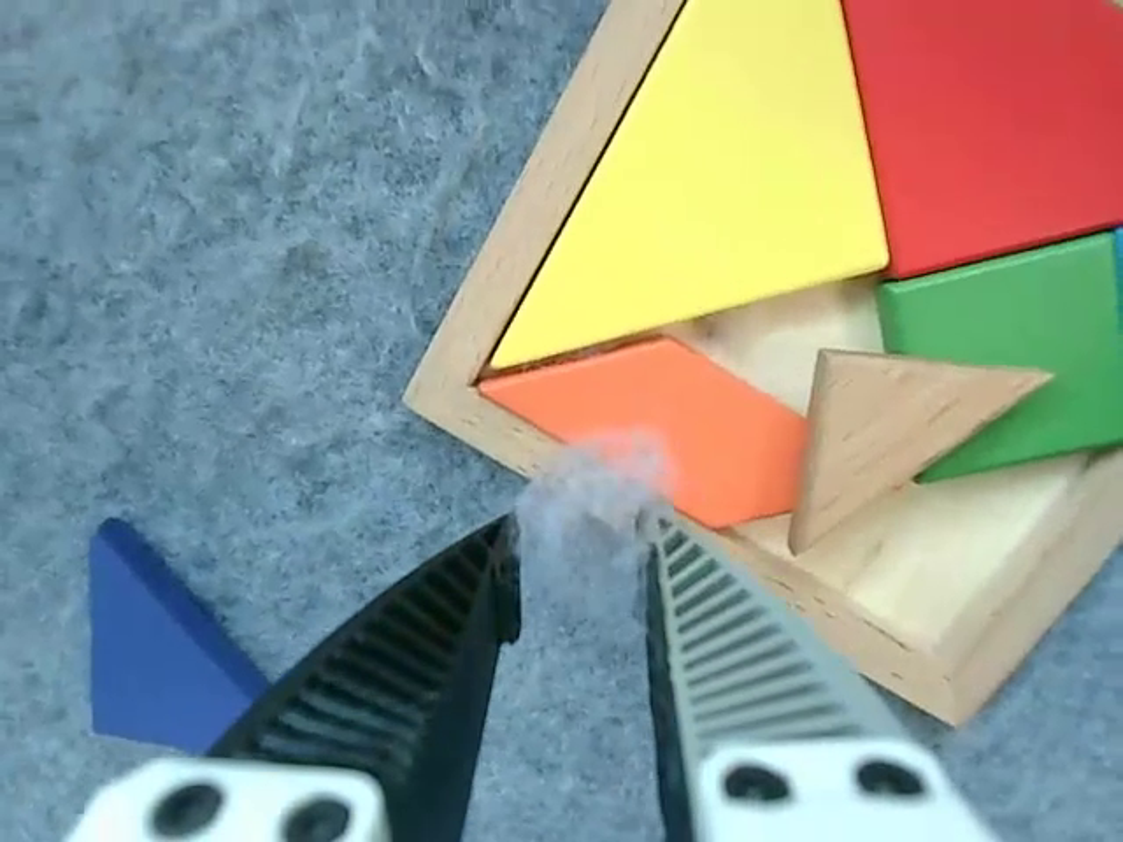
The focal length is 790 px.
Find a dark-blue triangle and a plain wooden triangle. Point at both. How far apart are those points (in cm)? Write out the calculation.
Dark-blue triangle: at (172, 683), depth: about 15.6 cm
Plain wooden triangle: at (886, 413), depth: about 12.5 cm
Offset in the image plane: about 13.8 cm
Depth offset = 15.6 - 12.5 = 3.1 cm
Distance = sqrt(offset in the image plane^2 + depth offset^2) = sqrt(13.8^2 + 3.1^2) = 14.1 cm
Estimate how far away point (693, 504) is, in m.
0.137
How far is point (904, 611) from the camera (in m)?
0.145
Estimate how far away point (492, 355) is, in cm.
13.7
